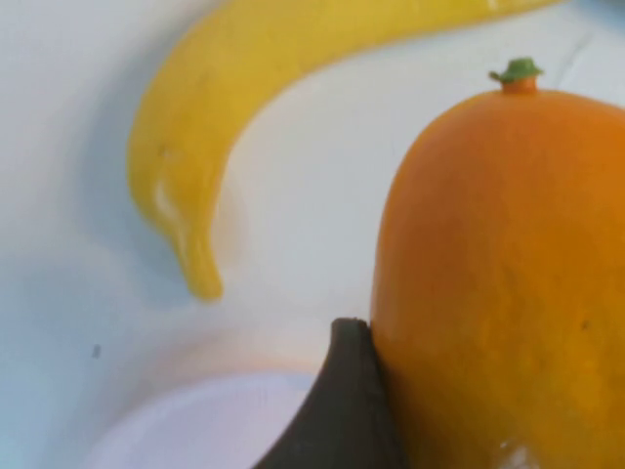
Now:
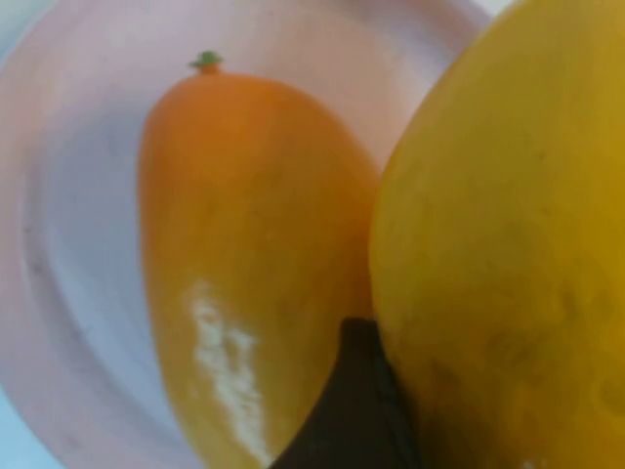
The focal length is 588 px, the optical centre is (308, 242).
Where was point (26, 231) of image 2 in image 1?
out of view
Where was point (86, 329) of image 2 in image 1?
out of view
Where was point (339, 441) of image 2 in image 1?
on the gripper
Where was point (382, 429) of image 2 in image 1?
on the gripper
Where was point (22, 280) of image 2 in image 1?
out of view
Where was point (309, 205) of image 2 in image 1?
out of view
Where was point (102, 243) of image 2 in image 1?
out of view
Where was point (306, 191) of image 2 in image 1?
out of view
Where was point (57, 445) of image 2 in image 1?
out of view
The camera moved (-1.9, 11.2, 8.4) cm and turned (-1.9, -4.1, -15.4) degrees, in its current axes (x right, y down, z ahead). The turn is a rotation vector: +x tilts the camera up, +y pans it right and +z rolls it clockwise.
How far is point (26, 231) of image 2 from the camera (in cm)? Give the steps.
Match in image 1: out of view, so can't triangulate
Depth ≈ 19.0 cm
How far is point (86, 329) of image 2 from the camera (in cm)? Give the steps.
Match in image 1: out of view, so can't triangulate
Depth ≈ 20.1 cm
